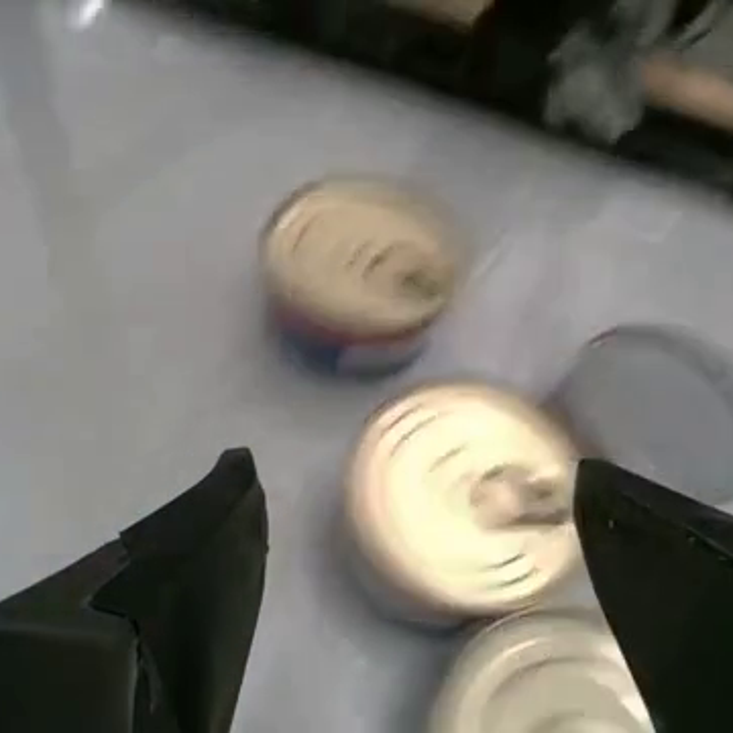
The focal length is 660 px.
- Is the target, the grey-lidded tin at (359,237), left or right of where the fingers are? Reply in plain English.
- With the gripper as reference, the grey-lidded tin at (359,237) sits to the left.
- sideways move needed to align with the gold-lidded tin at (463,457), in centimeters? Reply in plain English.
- To line the gripper up with the gold-lidded tin at (463,457), it needs to move 2 centimeters right.
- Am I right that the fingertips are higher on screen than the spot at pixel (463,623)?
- Yes.
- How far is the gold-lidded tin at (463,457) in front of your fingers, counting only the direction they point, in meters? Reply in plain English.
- The axial distance from the jaws to the gold-lidded tin at (463,457) is 0.11 meters.
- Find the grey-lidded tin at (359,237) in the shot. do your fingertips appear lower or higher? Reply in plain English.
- The fingertips are lower in the shot.
